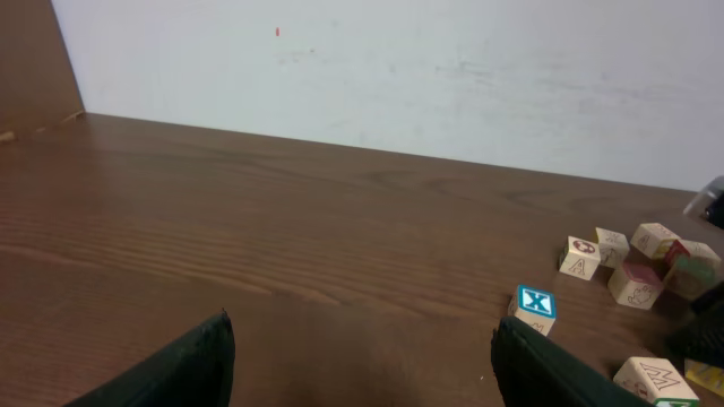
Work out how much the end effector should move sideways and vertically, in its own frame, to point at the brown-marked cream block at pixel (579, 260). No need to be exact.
right by 22 centimeters / down by 14 centimeters

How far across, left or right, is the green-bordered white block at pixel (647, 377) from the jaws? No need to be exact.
right by 19 centimeters

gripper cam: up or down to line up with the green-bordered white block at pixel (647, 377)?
down

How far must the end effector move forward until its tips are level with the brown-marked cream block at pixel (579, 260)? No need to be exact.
24 centimeters

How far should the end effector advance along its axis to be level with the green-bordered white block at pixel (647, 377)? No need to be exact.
10 centimeters

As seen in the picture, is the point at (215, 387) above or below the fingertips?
below

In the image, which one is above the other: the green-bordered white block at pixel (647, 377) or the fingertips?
the fingertips

